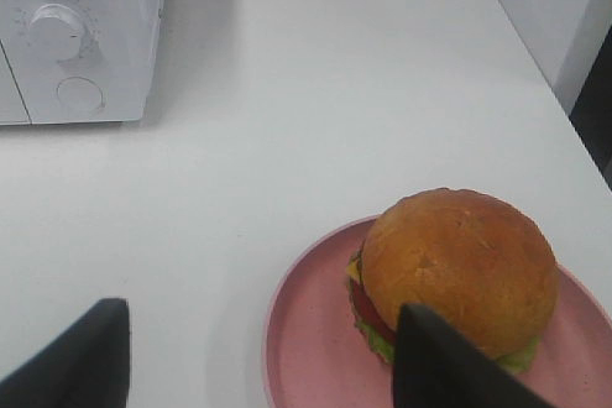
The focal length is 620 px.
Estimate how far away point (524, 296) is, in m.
0.303
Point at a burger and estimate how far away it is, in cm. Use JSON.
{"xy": [459, 262], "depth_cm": 30.7}
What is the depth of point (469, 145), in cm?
51.2
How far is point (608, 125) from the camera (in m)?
1.171
